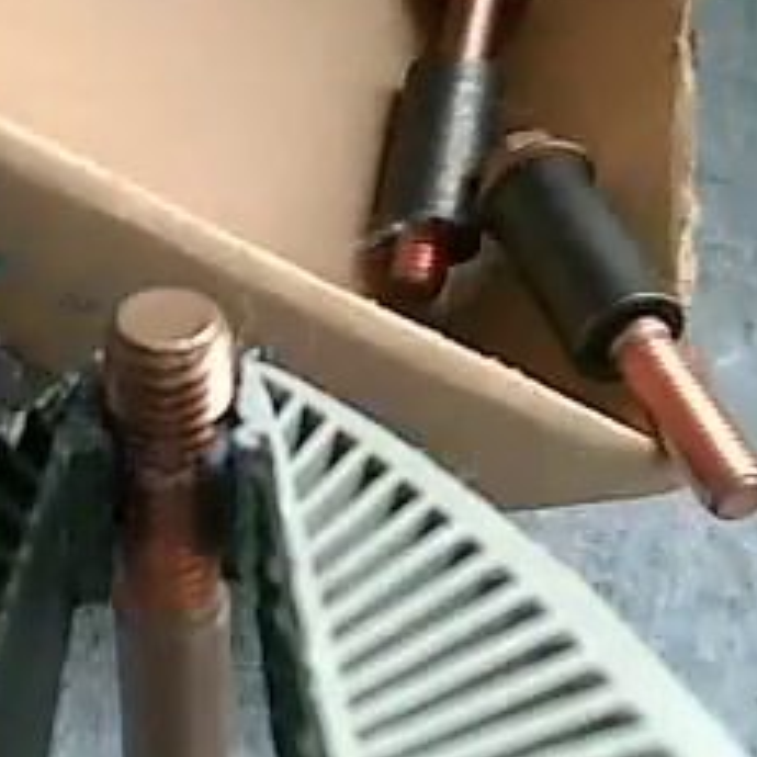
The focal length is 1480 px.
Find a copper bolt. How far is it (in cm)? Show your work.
Position in the image: (666, 386)
Edges: (625, 331), (751, 512)
Size in the image = sqrt((751 - 625)^2 + (512 - 331)^2) = 221 px
True size ≈ 3.1 cm
Depth = focal length * true size / size in the image = 1480 * 3.1 / 221 = 20.8 cm
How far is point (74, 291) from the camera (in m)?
0.175
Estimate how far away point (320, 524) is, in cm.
10.7
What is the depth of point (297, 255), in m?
0.239
